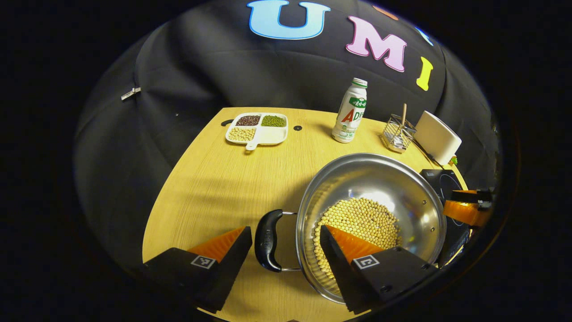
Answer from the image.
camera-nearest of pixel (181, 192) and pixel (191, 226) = Pixel (191, 226).
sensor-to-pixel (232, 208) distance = 21.7cm.
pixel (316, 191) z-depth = 19.0cm.
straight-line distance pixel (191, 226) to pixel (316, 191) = 21.3cm.
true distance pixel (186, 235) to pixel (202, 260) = 16.0cm.
